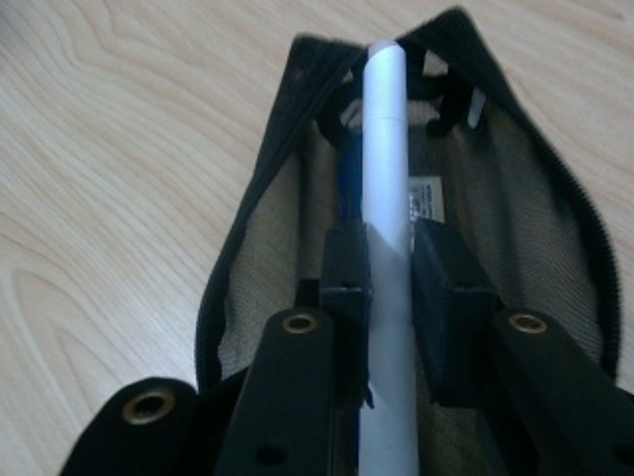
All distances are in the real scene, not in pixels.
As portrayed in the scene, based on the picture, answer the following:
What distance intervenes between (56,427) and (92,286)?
0.190 ft

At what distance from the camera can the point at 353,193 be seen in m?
0.185

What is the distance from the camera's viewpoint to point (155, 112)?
228mm

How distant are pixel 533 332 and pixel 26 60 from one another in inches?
11.92

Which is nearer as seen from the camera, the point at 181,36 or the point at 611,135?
the point at 611,135

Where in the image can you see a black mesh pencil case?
(524, 209)

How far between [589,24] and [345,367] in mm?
216

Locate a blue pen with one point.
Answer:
(353,189)

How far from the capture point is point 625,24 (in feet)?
0.638

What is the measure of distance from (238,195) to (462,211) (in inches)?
3.94

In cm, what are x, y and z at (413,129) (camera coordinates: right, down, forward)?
(4.4, -4.9, 19.4)

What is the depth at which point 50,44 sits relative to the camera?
26.0 centimetres

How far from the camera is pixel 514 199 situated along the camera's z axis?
0.559 feet

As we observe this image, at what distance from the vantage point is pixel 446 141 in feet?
0.621

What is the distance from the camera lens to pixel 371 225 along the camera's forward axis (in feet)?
0.362

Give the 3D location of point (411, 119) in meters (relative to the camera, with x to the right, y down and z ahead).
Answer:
(0.044, -0.054, 0.196)

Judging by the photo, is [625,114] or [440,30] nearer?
[440,30]

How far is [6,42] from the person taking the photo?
268 millimetres

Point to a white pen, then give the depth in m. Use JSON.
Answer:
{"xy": [387, 149], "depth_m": 0.118}

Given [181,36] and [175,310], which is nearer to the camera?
[175,310]
